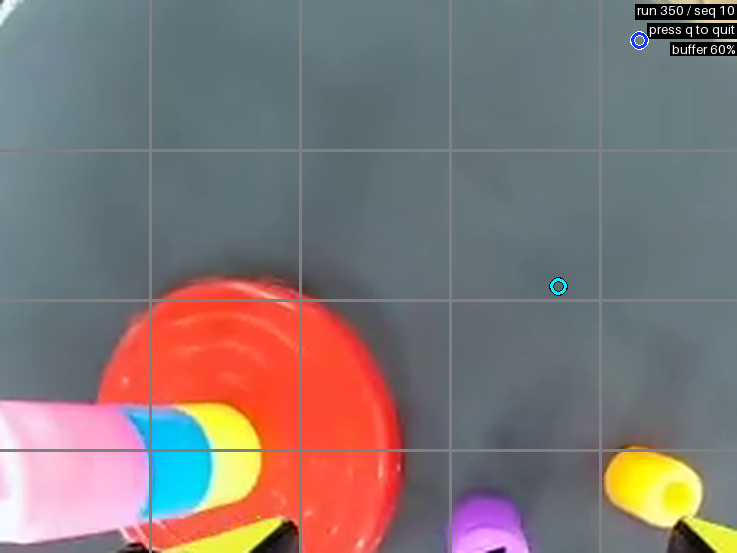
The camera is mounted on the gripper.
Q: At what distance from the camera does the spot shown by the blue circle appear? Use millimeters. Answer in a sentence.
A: Its depth is about 269 millimeters.
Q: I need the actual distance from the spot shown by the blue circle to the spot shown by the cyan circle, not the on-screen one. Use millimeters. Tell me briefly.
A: Estimated: 173 millimeters.
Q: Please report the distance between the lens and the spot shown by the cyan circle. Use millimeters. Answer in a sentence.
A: The spot shown by the cyan circle sits about 244 millimeters away.
